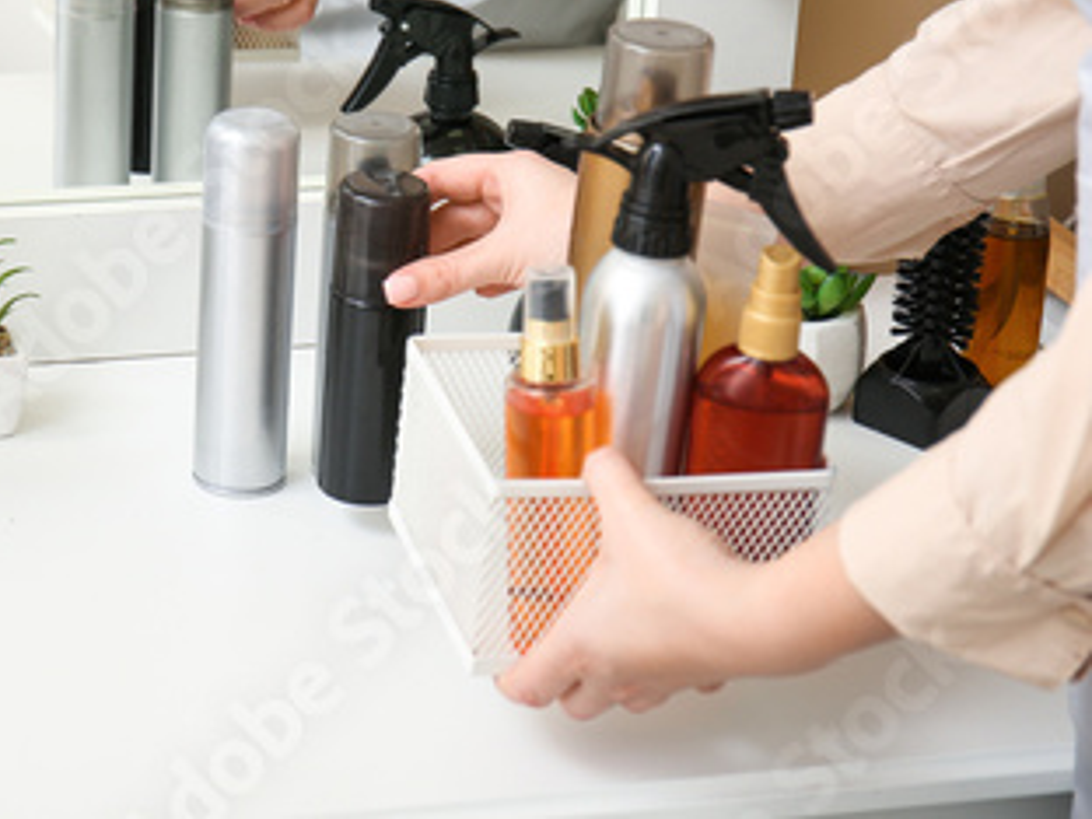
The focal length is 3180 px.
- real length of the aerosol hairspray can near column 246, row 302: 0.21 m
- real length of the orange liquid bottle near column 547, row 456: 0.19 m
- the perforated storage caddy depth: 1.56 m
- the aerosol hairspray can near column 246, row 302 grip opening: 0.05 m
- the spray bottle with trigger near column 659, row 253 depth (from camera): 1.53 m
- the orange liquid bottle near column 547, row 456 grasp width: 0.05 m
- the perforated storage caddy span across: 0.16 m
- Euclidean the perforated storage caddy near column 533, row 519–the spray bottle with trigger near column 659, row 253: 0.15 m
